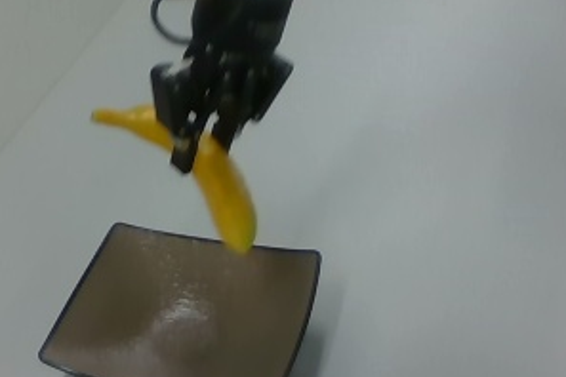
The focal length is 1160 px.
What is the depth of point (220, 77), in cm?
93.0
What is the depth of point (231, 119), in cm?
98.5
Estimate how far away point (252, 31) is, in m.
0.90
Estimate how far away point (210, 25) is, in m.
0.90
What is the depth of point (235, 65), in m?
0.94
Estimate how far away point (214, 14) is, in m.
0.90
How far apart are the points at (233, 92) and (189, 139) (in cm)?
5.4
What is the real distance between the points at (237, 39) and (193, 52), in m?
0.04
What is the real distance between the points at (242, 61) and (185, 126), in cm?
7.0
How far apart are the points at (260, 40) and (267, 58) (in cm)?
5.9
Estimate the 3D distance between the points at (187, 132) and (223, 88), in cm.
4.9
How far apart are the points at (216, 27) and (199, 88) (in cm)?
5.9
